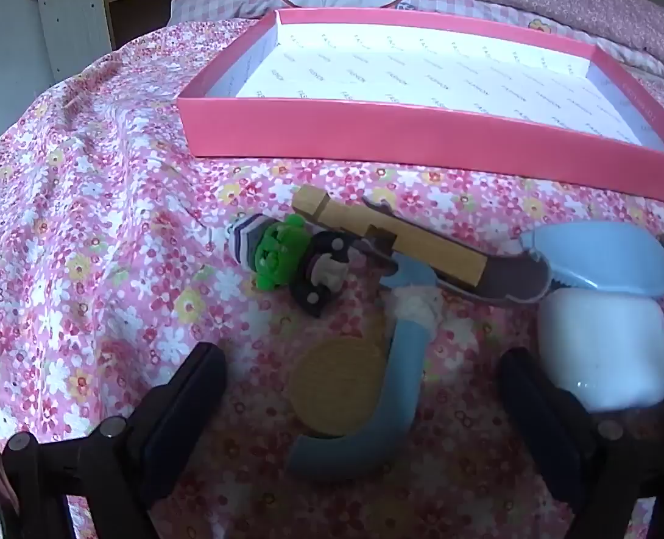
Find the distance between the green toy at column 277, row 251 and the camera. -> The range from the camera to the green toy at column 277, row 251 is 12.4 centimeters.
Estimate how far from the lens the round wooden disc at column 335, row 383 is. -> The round wooden disc at column 335, row 383 sits 9.8 centimeters from the camera.
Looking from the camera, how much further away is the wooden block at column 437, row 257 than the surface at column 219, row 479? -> The extra depth of the wooden block at column 437, row 257 over the surface at column 219, row 479 is 3.2 centimeters.
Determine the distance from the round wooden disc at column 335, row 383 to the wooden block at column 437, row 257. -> The estimated distance from the wooden block at column 437, row 257 to the round wooden disc at column 335, row 383 is 5.6 centimeters.
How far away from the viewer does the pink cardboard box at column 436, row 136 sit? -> Looking through the camera, the pink cardboard box at column 436, row 136 is about 14.6 centimeters away.
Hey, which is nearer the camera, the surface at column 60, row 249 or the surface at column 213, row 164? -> Between the surface at column 60, row 249 and the surface at column 213, row 164, the one that comes first in depth is the surface at column 60, row 249.
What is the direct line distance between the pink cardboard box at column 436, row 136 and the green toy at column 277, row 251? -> The estimated distance from the green toy at column 277, row 251 to the pink cardboard box at column 436, row 136 is 8.3 centimeters.
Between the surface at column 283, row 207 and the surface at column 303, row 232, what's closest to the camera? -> In the depth comparison of the surface at column 283, row 207 and the surface at column 303, row 232, the closer one is the surface at column 303, row 232.
